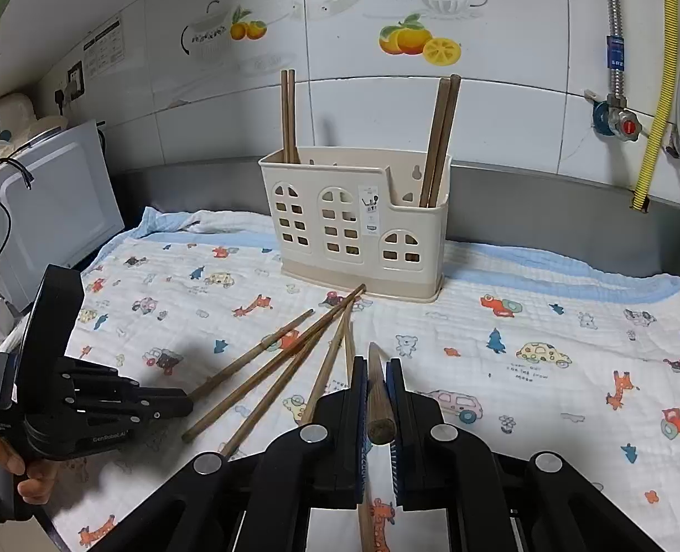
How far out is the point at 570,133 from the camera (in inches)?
12.58

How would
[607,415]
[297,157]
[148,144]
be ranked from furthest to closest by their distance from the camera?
[148,144]
[297,157]
[607,415]

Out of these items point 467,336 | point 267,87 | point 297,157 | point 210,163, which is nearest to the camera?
point 467,336

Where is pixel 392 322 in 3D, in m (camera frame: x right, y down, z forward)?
(0.051, 0.045, 0.328)

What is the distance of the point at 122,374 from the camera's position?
0.295 meters

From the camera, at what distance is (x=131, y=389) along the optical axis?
22.9 centimetres

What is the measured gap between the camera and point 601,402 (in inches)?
8.25

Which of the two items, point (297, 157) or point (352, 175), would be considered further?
point (297, 157)

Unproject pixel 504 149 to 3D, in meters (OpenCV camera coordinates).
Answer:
(0.202, -0.160, 0.367)

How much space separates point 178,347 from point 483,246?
1.256ft

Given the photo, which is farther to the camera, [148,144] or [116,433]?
[148,144]

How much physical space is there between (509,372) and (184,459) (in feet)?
0.914

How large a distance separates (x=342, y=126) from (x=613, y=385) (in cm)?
44.0

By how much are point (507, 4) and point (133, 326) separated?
0.586 m

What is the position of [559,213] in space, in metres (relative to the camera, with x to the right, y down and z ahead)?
(0.271, -0.080, 0.356)

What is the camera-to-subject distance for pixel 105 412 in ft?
0.591

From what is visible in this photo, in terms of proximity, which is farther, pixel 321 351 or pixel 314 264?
pixel 314 264

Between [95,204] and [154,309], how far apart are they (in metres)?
0.338

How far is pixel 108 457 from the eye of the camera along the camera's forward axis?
0.214 meters

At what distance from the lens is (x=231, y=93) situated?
45.6 centimetres

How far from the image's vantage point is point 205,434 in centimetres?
23.9

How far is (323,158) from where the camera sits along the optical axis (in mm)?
371

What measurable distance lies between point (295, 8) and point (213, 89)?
0.613ft
